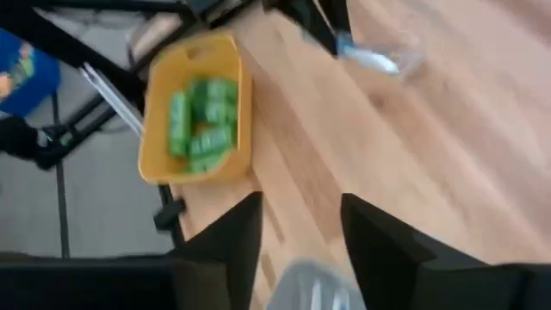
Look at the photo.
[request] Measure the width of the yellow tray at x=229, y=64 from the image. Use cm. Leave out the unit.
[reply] 15.1
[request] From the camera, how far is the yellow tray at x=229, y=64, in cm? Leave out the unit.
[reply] 42.1
